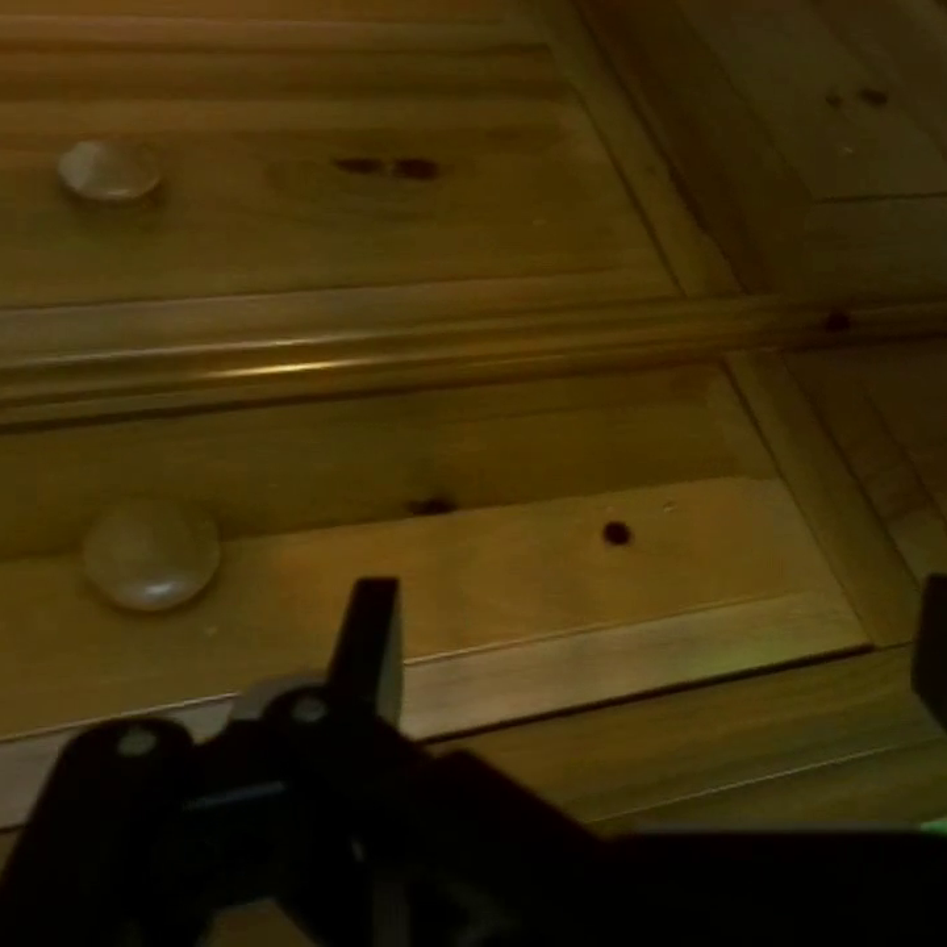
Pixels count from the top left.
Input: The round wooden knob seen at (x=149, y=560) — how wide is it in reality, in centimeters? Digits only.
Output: 4.5
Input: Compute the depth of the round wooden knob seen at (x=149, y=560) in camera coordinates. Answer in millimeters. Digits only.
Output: 322
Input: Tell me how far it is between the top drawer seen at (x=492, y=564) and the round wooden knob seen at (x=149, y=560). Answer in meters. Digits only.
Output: 0.123
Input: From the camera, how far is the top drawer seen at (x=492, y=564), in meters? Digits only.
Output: 0.365
